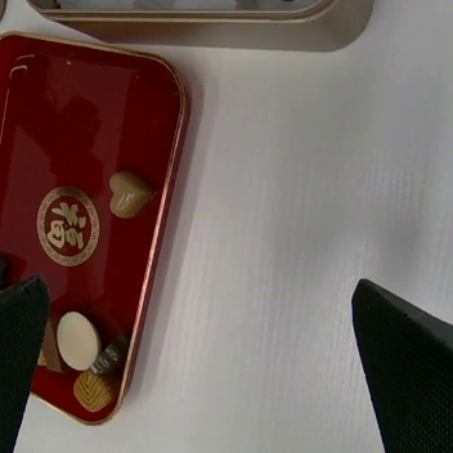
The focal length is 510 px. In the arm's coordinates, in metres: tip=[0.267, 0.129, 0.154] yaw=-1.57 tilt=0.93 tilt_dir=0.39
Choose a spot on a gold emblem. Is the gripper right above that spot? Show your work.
Gold emblem: at (67, 215)
Where the gripper would land: (318, 253)
Error right in the image ~ -0.174 m
Error up in the image ~ 0.018 m
Image right, in the arm's axes = (cos(yaw), sin(yaw)) = (cos(-1.57), sin(-1.57)) = (0.001, -1.000)
Image up, in the arm's axes = (-sin(yaw), cos(yaw)) = (1.000, 0.001)
Move = error right * image right + error up * image up = -0.174 * (0.001, -1.000) + 0.018 * (1.000, 0.001) = (0.018, 0.174) m
Goal = tip + move = (0.267, 0.129) + (0.018, 0.174) = (0.285, 0.303) m
Length of the move = sqrt(0.018**2 + 0.174**2) = 0.175 m
Lined up (within 0.02 m)? 0.175 >= 0.02, so no
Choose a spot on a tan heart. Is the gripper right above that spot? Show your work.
Tan heart: at (133, 193)
Where the gripper would land: (318, 253)
Error right in the image ~ -0.113 m
Error up in the image ~ 0.032 m
Image right, in the arm's axes = (cos(yaw), sin(yaw)) = (cos(-1.57), sin(-1.57)) = (0.001, -1.000)
Image up, in the arm's axes = (-sin(yaw), cos(yaw)) = (1.000, 0.001)
Move = error right * image right + error up * image up = -0.113 * (0.001, -1.000) + 0.032 * (1.000, 0.001) = (0.032, 0.113) m
Goal = tip + move = (0.267, 0.129) + (0.032, 0.113) = (0.299, 0.242) m
Length of the move = sqrt(0.032**2 + 0.113**2) = 0.117 m
Lined up (within 0.02 m)? 0.117 >= 0.02, so no
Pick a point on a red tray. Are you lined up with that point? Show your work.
Red tray: at (72, 113)
Where the gripper would land: (318, 253)
Error right in the image ~ -0.167 m
Error up in the image ~ 0.087 m
Image right, in the arm's axes = (cos(yaw), sin(yaw)) = (cos(-1.57), sin(-1.57)) = (0.001, -1.000)
Image up, in the arm's axes = (-sin(yaw), cos(yaw)) = (1.000, 0.001)
Move = error right * image right + error up * image up = -0.167 * (0.001, -1.000) + 0.087 * (1.000, 0.001) = (0.087, 0.167) m
Goal = tip + move = (0.267, 0.129) + (0.087, 0.167) = (0.354, 0.296) m
Length of the move = sqrt(0.087**2 + 0.167**2) = 0.188 m
Lined up (within 0.02 m)? 0.188 >= 0.02, so no
